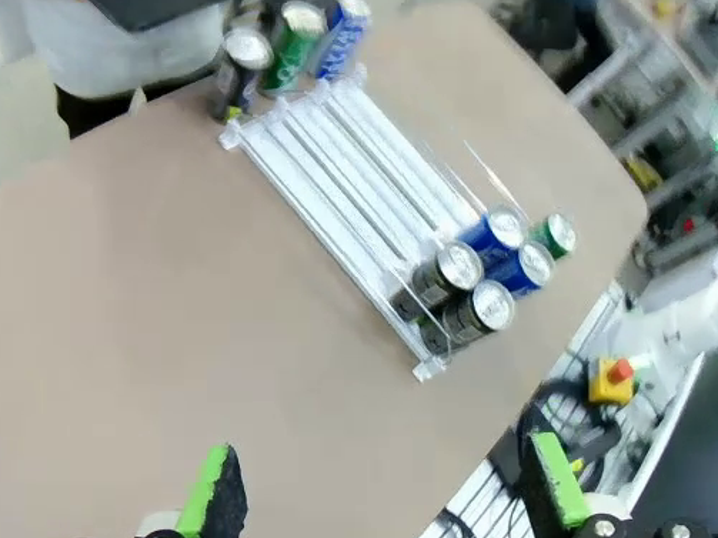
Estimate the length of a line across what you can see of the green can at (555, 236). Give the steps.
Actual span ≈ 4.9 cm
Endpoints: (541, 222), (571, 252)
Span in the image = √((571 - 541)² + (252 - 222)²) = 42 px
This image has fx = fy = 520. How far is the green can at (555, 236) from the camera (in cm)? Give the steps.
Distance from the camera = focal length × actual span / span in the image = 520 × 4.9 / 42 = 60.7 cm
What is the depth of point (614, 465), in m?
0.859
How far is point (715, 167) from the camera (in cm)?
171.0
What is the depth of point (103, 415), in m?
0.454
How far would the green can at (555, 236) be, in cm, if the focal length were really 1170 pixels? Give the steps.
Distance from the camera = focal length × actual span / span in the image = 1170 × 4.9 / 42 = 136.5 cm
